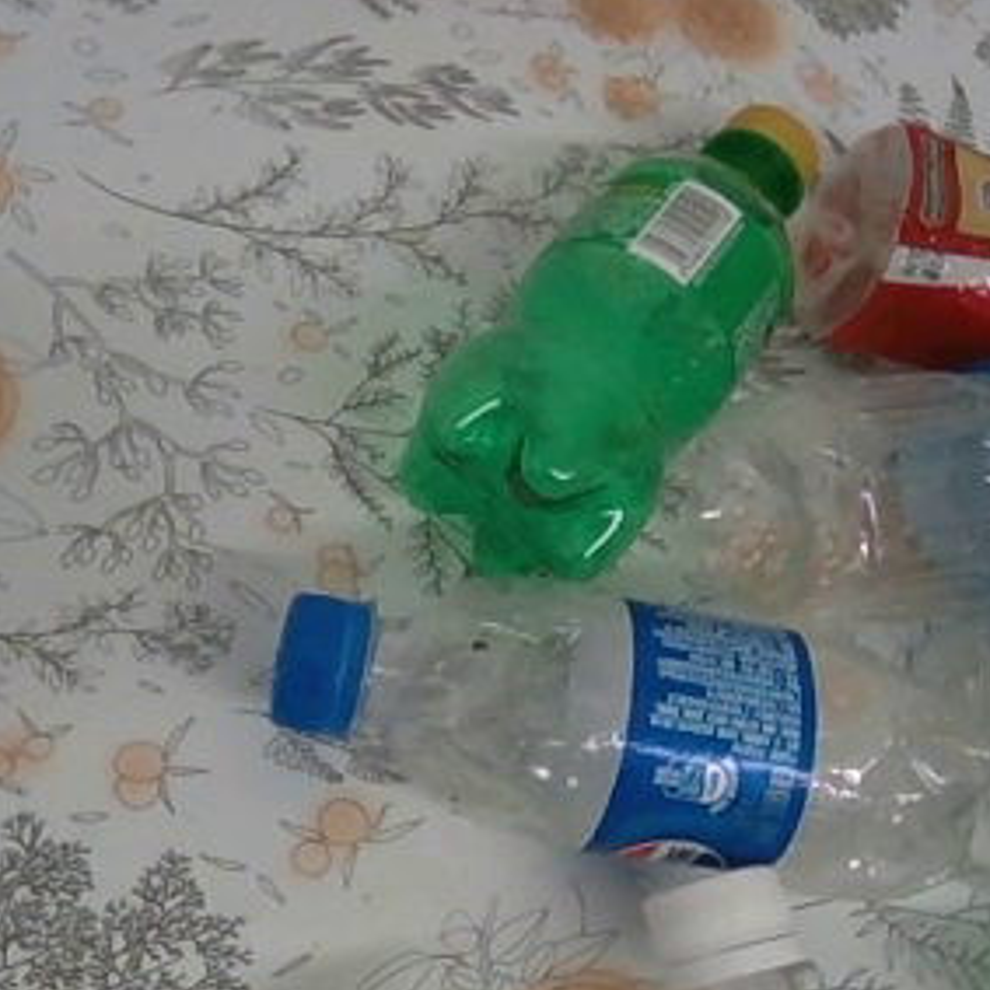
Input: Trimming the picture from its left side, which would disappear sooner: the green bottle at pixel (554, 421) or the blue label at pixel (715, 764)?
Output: The green bottle
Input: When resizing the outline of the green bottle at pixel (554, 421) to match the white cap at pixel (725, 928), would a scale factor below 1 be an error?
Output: No
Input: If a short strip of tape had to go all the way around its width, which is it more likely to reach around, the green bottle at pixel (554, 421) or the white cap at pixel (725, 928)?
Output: The white cap
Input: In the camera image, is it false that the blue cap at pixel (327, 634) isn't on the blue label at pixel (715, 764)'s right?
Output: No
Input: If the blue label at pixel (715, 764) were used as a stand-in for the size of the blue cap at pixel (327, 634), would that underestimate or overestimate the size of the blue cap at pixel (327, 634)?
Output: Overestimate
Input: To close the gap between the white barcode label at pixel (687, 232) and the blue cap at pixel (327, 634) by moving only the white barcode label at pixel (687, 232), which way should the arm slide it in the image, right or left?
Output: Left
